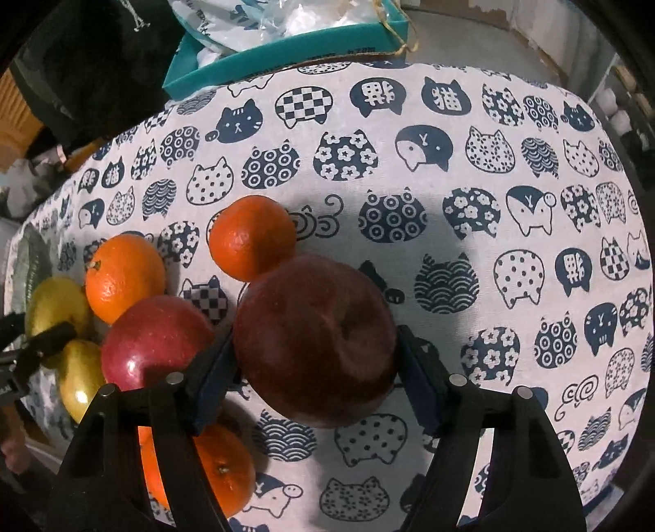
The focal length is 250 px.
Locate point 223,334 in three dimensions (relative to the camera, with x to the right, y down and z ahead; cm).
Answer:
(-3.9, 2.9, 9.9)

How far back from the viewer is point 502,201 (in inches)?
5.02

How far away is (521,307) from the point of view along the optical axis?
11.4 cm

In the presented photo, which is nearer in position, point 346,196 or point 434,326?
point 434,326

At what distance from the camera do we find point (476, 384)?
0.11 metres

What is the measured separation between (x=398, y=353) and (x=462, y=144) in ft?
0.46

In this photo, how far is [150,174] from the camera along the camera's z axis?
17.5 cm

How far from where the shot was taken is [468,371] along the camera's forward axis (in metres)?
0.12

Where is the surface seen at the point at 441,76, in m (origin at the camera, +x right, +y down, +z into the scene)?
(0.092, -0.139, 0.131)

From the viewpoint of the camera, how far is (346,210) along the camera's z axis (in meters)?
0.15

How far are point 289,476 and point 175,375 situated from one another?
10.5 centimetres

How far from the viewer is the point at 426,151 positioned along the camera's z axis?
14.0 centimetres

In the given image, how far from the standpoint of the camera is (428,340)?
0.409 feet

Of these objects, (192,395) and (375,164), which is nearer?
(192,395)

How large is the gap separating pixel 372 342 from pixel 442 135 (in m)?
0.14

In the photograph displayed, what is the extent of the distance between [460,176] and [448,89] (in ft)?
0.23

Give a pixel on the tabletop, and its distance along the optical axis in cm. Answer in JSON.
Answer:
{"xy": [471, 197], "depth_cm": 13.3}

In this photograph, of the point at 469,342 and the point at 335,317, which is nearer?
the point at 335,317
